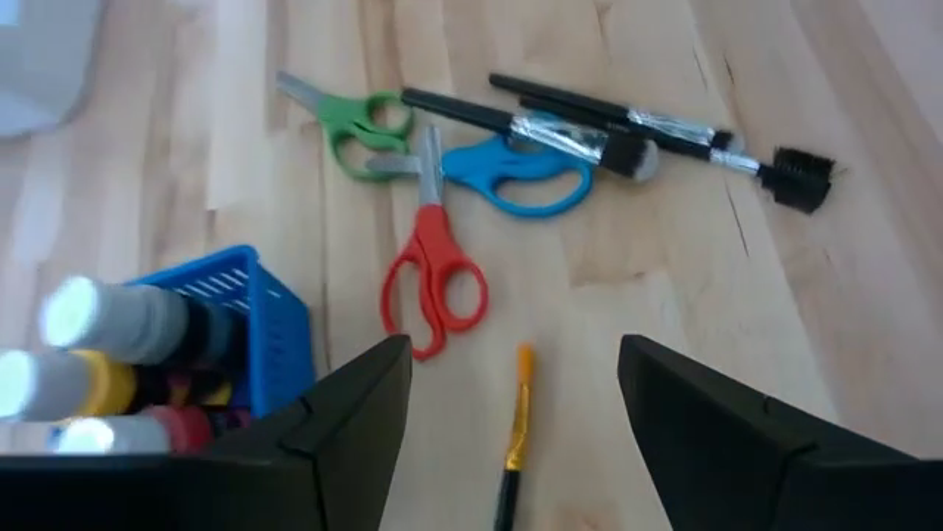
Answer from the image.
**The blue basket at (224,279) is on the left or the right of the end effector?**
My answer: left.

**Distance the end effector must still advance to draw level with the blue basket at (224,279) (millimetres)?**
Approximately 117 mm.

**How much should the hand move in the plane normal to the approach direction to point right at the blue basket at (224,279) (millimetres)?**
Shift 132 mm to the left and 27 mm down.

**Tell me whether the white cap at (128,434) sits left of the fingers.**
Yes

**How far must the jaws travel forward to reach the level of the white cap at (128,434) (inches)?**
The white cap at (128,434) is 1.5 in ahead.

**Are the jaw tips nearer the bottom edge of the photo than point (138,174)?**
Yes.

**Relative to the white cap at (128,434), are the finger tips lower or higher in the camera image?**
In the camera image, the finger tips appear higher than the white cap at (128,434).

